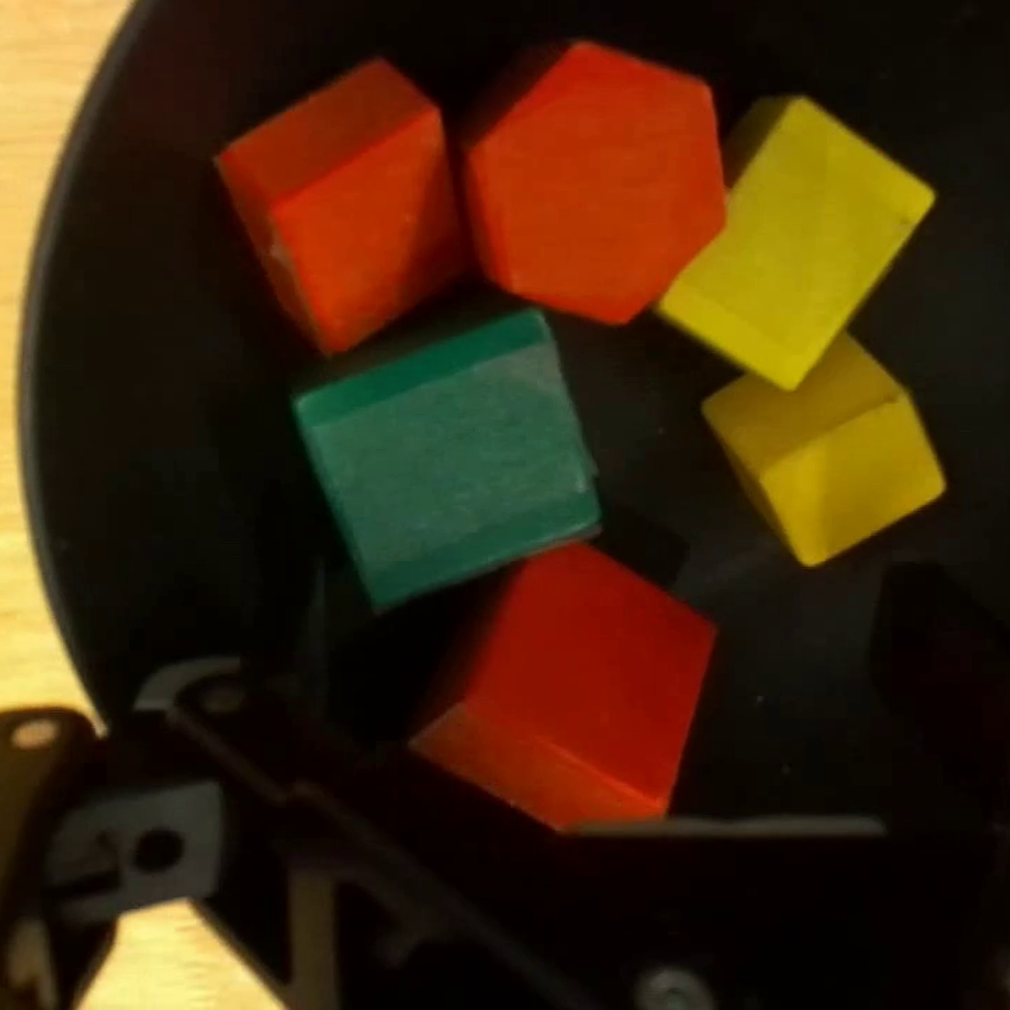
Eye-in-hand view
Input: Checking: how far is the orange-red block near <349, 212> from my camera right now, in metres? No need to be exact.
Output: 0.14 m
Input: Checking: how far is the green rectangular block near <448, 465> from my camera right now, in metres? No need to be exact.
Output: 0.15 m
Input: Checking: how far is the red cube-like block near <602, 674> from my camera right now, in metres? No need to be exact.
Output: 0.16 m
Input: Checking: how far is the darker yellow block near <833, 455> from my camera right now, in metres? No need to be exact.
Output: 0.17 m
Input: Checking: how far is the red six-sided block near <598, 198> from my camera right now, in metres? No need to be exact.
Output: 0.14 m
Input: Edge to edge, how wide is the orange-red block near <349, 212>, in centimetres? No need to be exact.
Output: 3 cm
